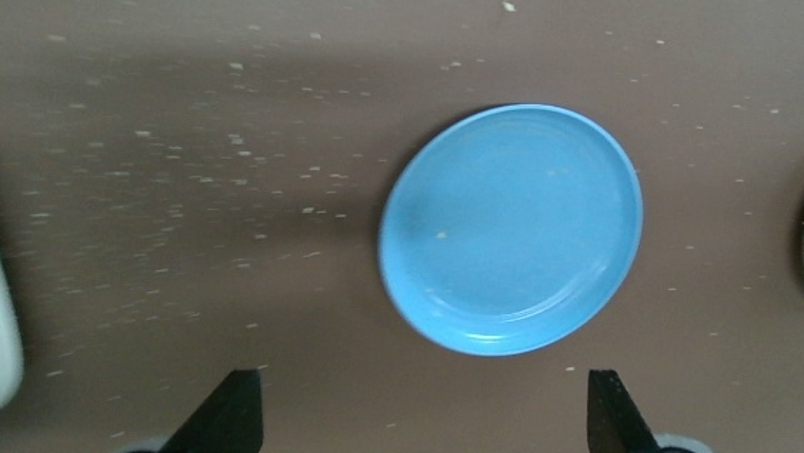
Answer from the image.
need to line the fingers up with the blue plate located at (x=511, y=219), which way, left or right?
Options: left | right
right

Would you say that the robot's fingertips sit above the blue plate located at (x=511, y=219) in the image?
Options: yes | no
no

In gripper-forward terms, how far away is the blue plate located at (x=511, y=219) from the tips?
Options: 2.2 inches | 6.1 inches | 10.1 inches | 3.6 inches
10.1 inches

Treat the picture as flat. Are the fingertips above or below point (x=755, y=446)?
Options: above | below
above

